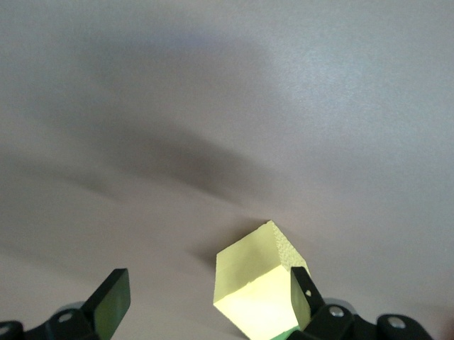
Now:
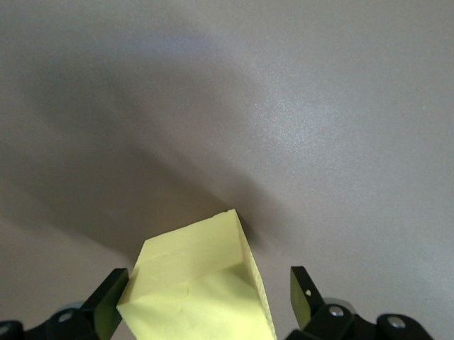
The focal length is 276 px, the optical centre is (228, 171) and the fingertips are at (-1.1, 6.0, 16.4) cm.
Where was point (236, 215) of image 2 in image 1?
[274, 225]
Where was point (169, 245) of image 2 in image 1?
[235, 255]
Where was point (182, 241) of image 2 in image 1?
[241, 251]
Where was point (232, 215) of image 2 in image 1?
[270, 226]
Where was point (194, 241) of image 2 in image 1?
[248, 251]
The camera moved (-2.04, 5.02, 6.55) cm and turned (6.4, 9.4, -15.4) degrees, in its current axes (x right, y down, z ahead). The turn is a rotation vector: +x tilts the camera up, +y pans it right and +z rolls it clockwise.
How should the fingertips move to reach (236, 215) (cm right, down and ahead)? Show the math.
Same point in image 1: (274, 225)
Lens distortion: small
Corrected for the turn = (274, 225) rotated by (-6.4, -9.4, 15.4) degrees = (209, 261)
Disparity in y = 261 - 215 = 46 px
Pixels from centre = 261 - 171 = 90 px
Depth = (focal length * move down - pixels from centre * move ahead) / disparity = (276 * 5.02 - 90 * 6.55) / 46 = (1385.52 - 589.5) / 46 = 796.02 / 46 = 17.3 cm
Right of the camera = (x - centre x) * depth / focal length = (236 - 228) * 17.3 / 276 = 0.5 cm
Down from the camera = (y - centre y) * depth / focal length = (215 - 171) * 17.3 / 276 = 2.8 cm
From the fingertips = (right, down, depth) - fingertips = (0.5, 2.8, 17.3) - (-1.1, 6.0, 16.4) = (1.6, -3.2, 0.9) cm
Between the fingers? no
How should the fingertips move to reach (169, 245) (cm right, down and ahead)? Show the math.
Same point in image 1: (235, 255)
Lens distortion: small
Corrected for the turn = (235, 255) rotated by (-6.4, -9.4, 15.4) degrees = (161, 284)
Disparity in y = 284 - 245 = 39 px
Pixels from centre = 284 - 171 = 113 px
Depth = (focal length * move down - pixels from centre * move ahead) / disparity = (276 * 5.02 - 113 * 6.55) / 39 = (1385.52 - 740.15) / 39 = 645.37 / 39 = 16.5 cm
Right of the camera = (x - centre x) * depth / focal length = (169 - 228) * 16.5 / 276 = -3.5 cm
Down from the camera = (y - centre y) * depth / focal length = (245 - 171) * 16.5 / 276 = 4.4 cm
From the fingertips = (right, down, depth) - fingertips = (-3.5, 4.4, 16.5) - (-1.1, 6.0, 16.4) = (-2.4, -1.6, 0.1) cm
Between the fingers? maybe
